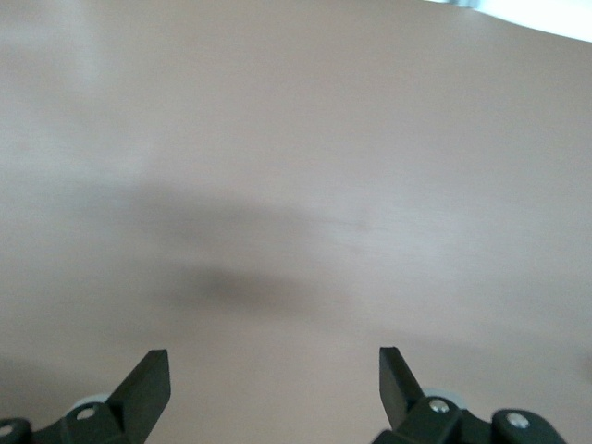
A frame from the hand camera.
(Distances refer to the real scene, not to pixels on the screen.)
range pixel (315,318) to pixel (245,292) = 0.067 m.
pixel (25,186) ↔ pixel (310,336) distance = 0.290 m.
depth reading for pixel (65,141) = 0.319 m.
